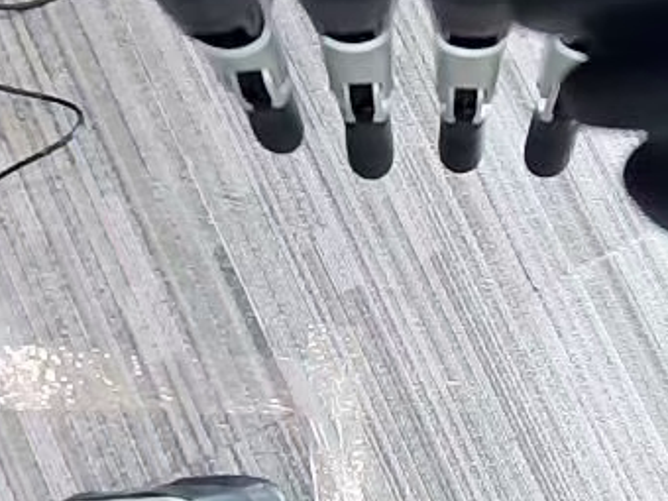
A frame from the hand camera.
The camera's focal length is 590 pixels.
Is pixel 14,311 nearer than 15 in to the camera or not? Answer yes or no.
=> No
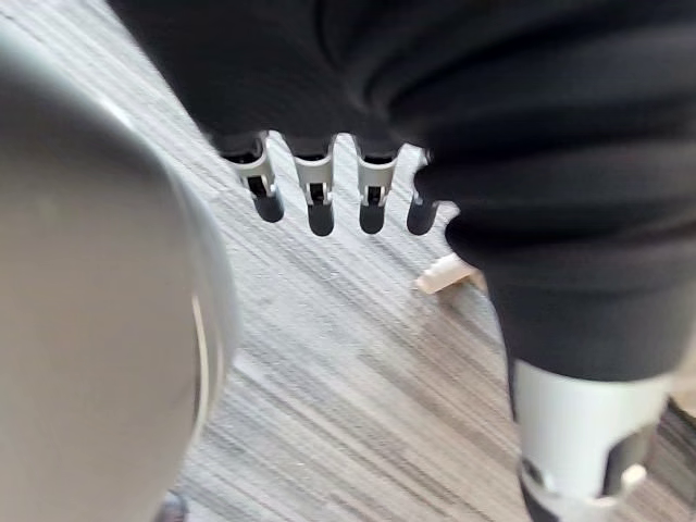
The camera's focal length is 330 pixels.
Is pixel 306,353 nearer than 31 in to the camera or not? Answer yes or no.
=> Yes
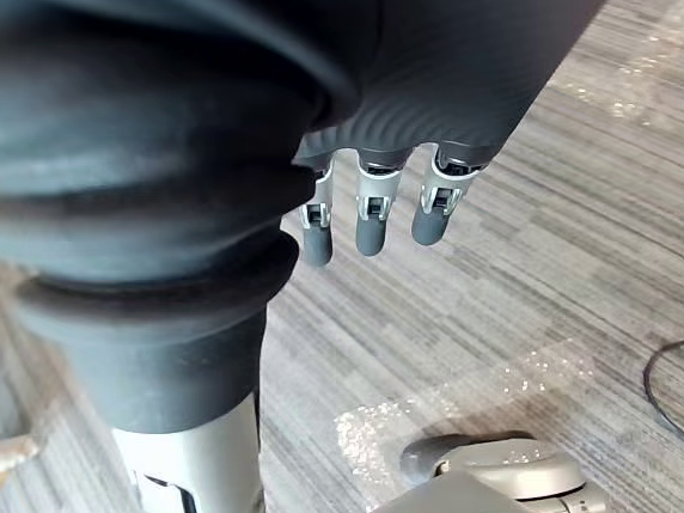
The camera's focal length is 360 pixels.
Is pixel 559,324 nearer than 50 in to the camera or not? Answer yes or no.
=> Yes
